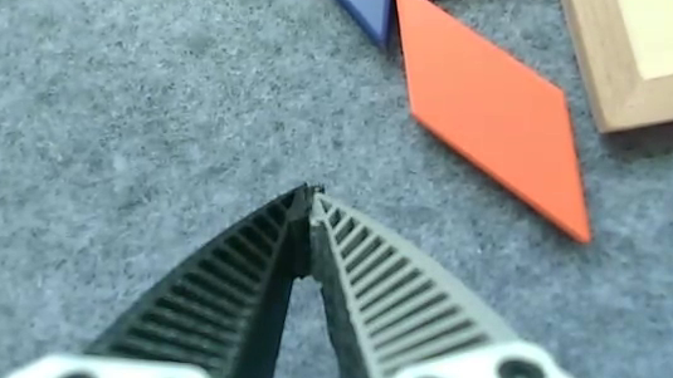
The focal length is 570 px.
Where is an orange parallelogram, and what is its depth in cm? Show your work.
Location: (474, 96)
Edges: (462, 153), (527, 67)
Size in pixels = sqrt((527 - 462)^2 + (153 - 67)^2) = 108 px
Physical size: about 2.5 cm
Depth = focal length * physical size / size in pixels = 570 * 2.5 / 108 = 13.2 cm
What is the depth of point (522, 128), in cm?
13.0
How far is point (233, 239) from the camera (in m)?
0.106
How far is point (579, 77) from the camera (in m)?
0.138
